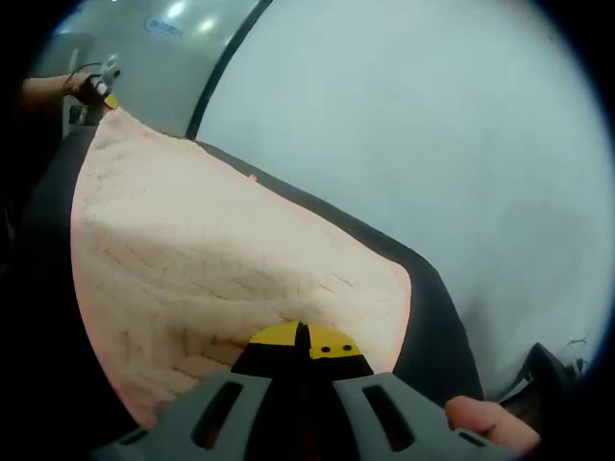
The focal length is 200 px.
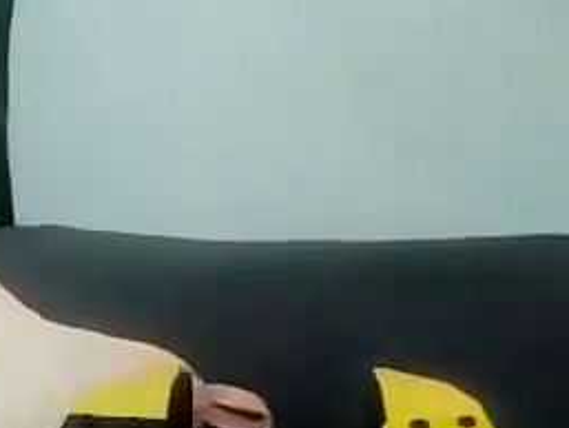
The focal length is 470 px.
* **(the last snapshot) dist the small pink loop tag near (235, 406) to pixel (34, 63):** 1.09 m.
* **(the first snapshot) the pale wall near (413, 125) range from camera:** 0.50 m.
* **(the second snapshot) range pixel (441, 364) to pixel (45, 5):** 1.13 m.
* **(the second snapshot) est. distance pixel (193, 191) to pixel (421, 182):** 0.39 m.
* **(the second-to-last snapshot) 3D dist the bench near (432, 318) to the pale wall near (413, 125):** 0.55 m.
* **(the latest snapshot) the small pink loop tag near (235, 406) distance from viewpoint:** 0.18 m.
